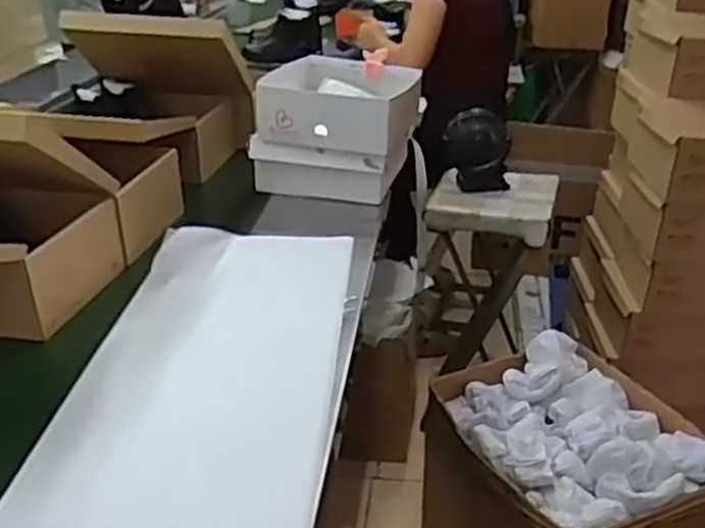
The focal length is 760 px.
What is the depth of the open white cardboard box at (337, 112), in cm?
156.0
